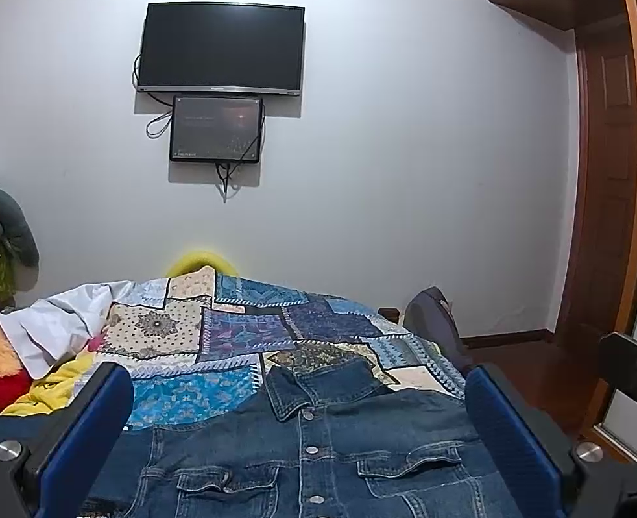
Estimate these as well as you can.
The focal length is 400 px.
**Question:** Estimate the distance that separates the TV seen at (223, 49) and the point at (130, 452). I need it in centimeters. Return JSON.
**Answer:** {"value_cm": 165}

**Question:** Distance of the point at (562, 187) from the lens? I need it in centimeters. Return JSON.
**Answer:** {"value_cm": 216}

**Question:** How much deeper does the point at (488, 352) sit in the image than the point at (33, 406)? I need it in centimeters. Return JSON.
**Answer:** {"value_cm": 169}

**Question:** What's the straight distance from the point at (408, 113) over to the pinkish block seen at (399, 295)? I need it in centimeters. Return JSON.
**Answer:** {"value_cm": null}

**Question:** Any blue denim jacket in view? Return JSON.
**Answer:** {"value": true}

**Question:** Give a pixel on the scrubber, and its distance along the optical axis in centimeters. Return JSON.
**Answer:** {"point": null, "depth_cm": null}

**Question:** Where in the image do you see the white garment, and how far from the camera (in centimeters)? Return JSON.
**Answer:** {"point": [64, 322], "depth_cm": 82}

